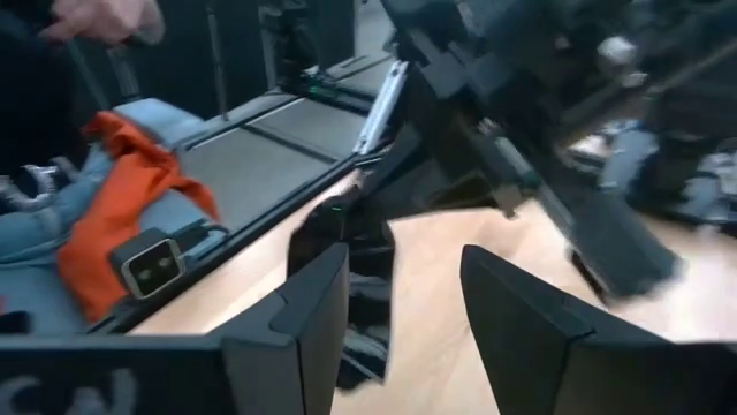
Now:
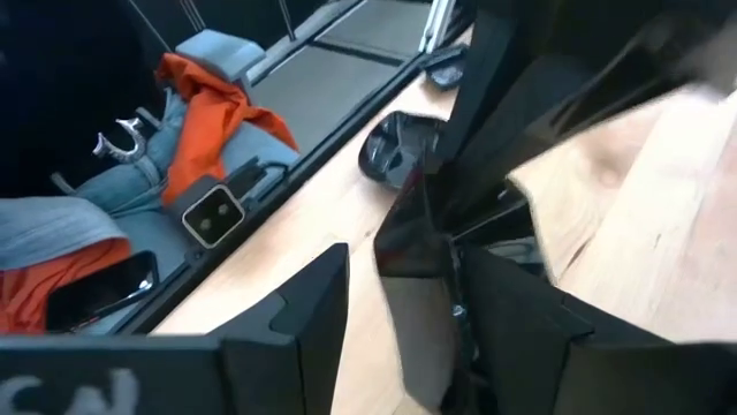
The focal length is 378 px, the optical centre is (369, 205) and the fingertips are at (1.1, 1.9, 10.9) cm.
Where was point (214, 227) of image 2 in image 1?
[152, 279]
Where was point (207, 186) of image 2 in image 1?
[156, 237]
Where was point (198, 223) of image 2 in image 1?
[138, 272]
